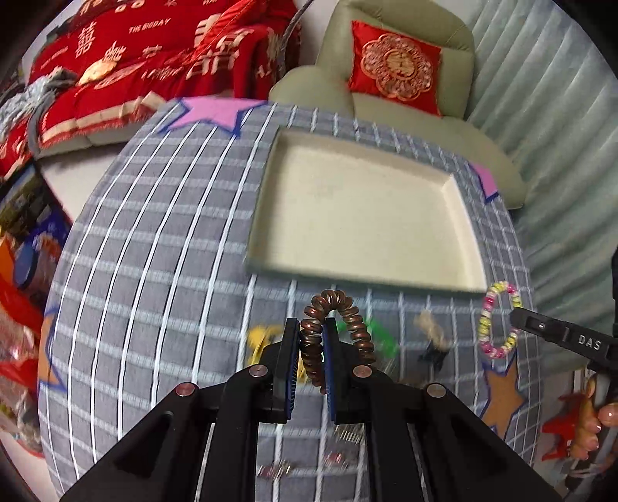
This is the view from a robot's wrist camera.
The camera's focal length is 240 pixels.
Q: The surface at (454, 264): more than 600 millimeters from the lens or not?
[1] Yes
[2] No
A: 2
Q: Estimate how far from the lens the surface at (258, 200) is.
[1] 228 millimeters
[2] 453 millimeters
A: 1
Q: Give me the depth of the surface at (468, 210).
[1] 678 millimeters
[2] 354 millimeters
A: 2
